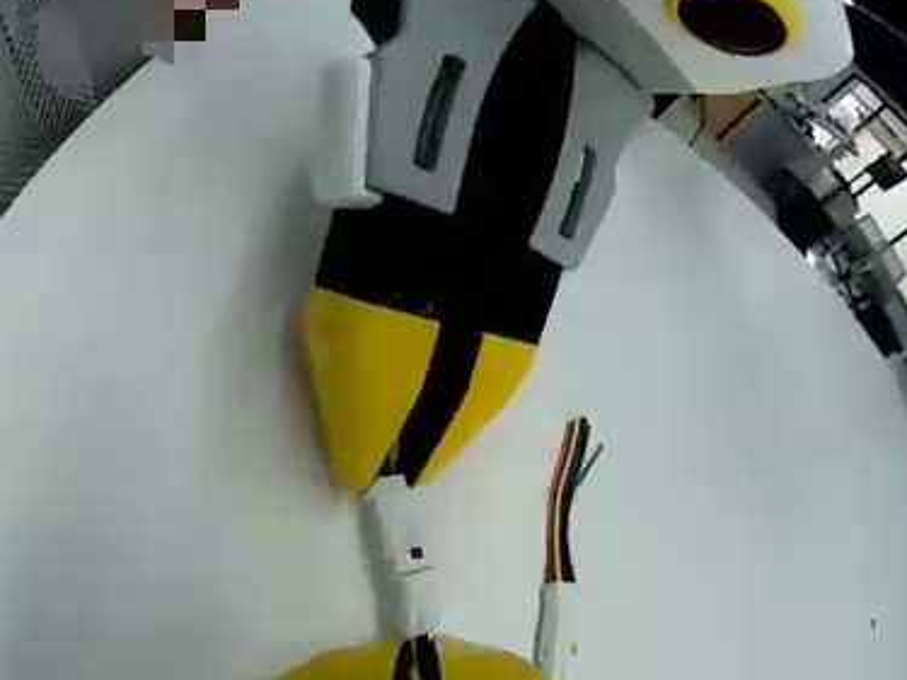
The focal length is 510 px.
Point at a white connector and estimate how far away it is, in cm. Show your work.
Location: (395, 523)
Opposite edges: (388, 479), (414, 634)
Size in pixels = √((414 - 388)² + (634 - 479)²) = 157 px
Actual size ≈ 4.4 cm
Depth = focal length · actual size / size in pixels = 510 · 4.4 / 157 = 14.3 cm
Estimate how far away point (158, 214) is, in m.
0.156
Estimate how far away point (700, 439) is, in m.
0.227
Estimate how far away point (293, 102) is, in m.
0.209
